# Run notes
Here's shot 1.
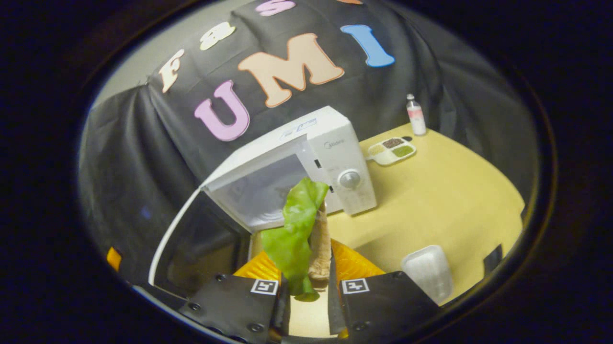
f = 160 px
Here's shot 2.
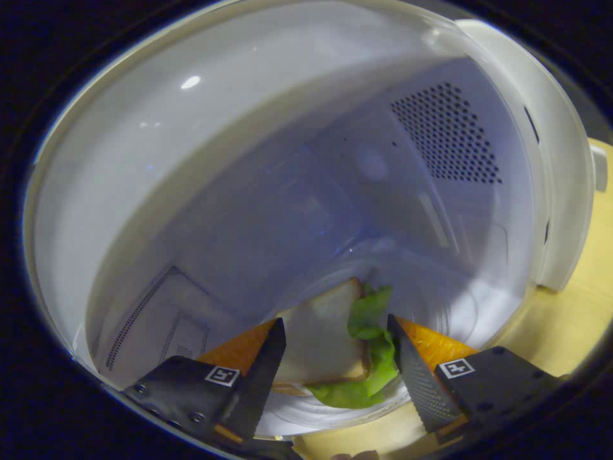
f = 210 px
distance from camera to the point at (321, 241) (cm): 26.3
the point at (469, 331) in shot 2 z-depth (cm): 9.3
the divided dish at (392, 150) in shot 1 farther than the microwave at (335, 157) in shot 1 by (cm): 21.9
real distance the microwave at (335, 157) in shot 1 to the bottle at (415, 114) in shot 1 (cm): 45.6
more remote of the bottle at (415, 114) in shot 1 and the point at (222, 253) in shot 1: bottle at (415, 114) in shot 1
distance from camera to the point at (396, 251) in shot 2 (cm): 20.7
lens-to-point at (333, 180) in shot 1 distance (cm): 30.4
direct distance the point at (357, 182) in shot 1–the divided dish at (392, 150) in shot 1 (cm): 30.7
